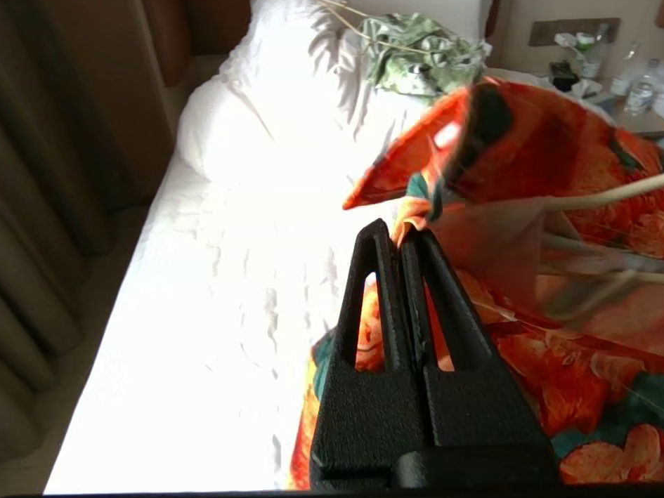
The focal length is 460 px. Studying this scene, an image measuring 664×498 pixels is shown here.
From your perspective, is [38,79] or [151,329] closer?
[151,329]

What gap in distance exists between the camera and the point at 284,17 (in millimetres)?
1055

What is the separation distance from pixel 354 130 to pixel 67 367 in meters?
1.220

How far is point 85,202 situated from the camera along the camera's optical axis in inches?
68.63

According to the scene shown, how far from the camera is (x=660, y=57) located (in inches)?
68.30

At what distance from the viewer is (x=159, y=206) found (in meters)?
1.177

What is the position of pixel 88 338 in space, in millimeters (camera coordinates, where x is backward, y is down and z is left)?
(-1582, 306, 830)

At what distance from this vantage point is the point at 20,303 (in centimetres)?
136.5

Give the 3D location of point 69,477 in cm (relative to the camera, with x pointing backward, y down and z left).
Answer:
(-68.9, 34.3, 39.2)

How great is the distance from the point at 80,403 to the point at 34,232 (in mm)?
948

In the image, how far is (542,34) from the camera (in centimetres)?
169.5

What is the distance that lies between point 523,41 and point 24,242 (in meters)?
1.864

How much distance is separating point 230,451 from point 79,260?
1.281 m

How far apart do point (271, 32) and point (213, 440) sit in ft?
2.885

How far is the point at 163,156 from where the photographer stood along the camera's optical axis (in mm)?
1943

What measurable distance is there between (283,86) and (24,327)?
110.5 centimetres

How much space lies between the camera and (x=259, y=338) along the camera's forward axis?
85.9 cm

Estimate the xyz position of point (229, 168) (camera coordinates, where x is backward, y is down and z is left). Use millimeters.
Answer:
(-1146, -201, 254)

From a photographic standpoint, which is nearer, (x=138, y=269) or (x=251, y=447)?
(x=251, y=447)

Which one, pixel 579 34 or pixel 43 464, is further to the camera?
pixel 579 34

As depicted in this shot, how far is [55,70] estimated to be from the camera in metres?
1.631

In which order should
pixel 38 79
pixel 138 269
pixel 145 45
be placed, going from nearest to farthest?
pixel 138 269
pixel 145 45
pixel 38 79

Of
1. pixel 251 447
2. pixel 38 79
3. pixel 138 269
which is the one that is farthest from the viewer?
pixel 38 79
